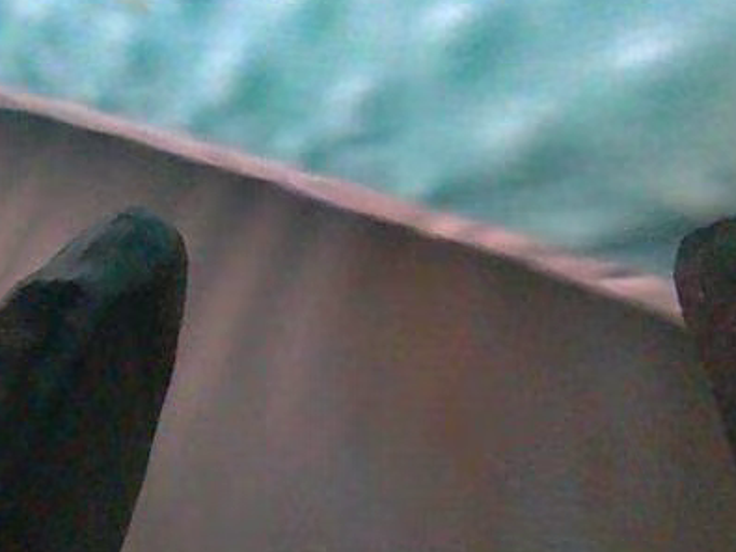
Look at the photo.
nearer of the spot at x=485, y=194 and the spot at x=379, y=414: the spot at x=485, y=194
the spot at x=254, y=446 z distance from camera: 15.1 centimeters
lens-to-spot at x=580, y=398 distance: 12.5 centimeters
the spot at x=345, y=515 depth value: 14.3 centimeters
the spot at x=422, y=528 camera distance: 13.6 centimeters
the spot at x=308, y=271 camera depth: 15.2 centimeters
